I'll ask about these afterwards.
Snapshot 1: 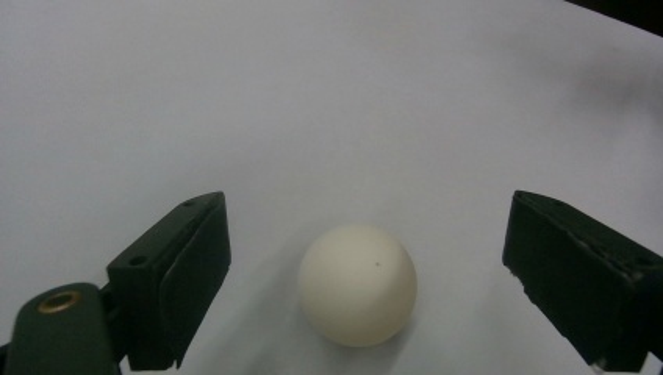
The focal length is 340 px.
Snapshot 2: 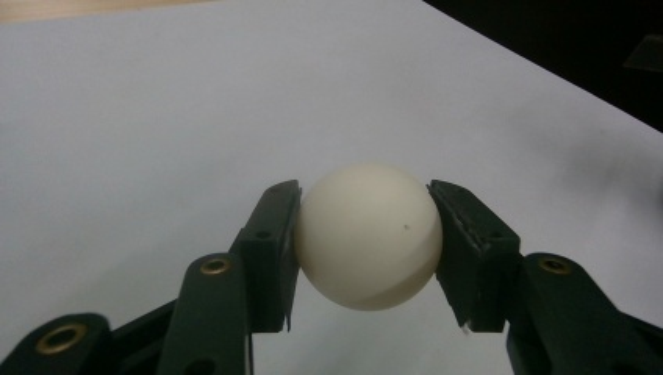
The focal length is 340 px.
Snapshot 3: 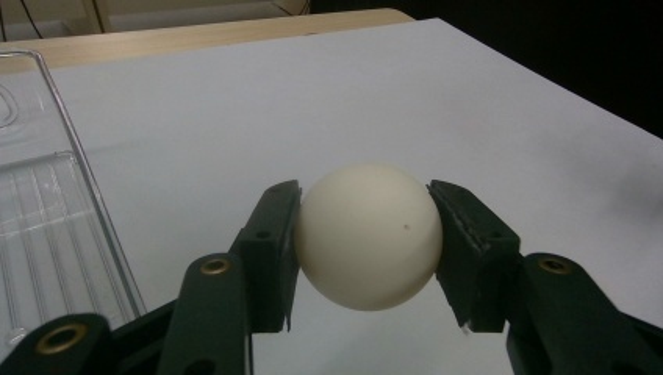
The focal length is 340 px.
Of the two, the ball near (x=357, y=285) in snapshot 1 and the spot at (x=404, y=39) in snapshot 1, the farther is the spot at (x=404, y=39) in snapshot 1.
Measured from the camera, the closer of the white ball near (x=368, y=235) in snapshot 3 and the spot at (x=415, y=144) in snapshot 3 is the white ball near (x=368, y=235) in snapshot 3.
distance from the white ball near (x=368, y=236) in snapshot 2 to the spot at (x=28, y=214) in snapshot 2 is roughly 194 millimetres
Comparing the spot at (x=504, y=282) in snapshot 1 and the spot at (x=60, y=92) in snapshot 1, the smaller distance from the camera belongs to the spot at (x=504, y=282) in snapshot 1.
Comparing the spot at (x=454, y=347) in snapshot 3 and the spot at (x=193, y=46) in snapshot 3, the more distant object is the spot at (x=193, y=46) in snapshot 3.
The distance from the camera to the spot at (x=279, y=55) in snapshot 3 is 390 millimetres.
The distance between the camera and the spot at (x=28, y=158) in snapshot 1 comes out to 153 millimetres.
